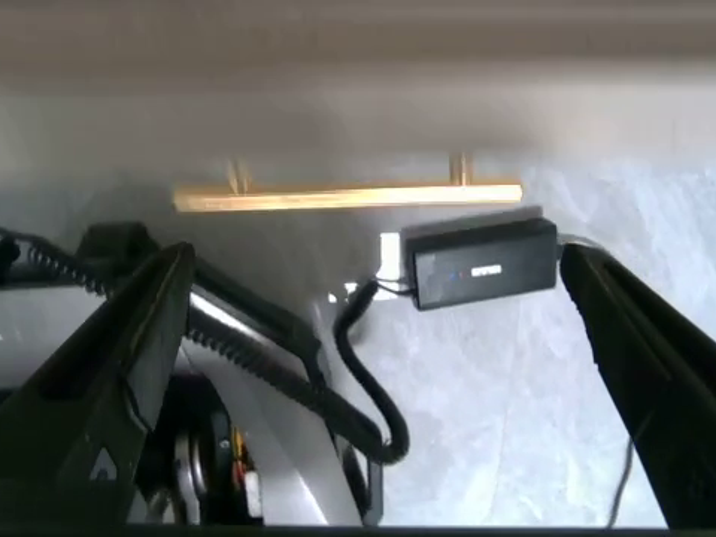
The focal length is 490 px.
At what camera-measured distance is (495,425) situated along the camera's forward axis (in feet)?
2.79

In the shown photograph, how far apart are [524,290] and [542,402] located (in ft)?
0.77

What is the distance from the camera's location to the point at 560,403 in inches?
33.34

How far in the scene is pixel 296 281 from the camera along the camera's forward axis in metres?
0.72

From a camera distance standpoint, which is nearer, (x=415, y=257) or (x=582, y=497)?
(x=415, y=257)

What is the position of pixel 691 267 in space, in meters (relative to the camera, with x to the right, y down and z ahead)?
(0.530, -0.001, 0.786)

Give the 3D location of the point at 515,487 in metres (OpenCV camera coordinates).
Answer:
(0.294, 0.410, 0.921)

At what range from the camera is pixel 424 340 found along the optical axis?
0.76 m

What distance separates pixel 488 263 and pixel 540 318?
14.3cm

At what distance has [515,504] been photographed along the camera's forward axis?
0.94 m

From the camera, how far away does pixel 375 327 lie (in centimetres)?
74.5

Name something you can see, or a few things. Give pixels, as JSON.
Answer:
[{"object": "gold handle", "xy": [348, 194]}]

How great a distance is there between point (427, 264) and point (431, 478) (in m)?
0.43

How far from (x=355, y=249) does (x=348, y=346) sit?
0.15 metres

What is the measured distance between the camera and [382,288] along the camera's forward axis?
72.8 cm

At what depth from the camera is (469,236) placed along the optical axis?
0.71m
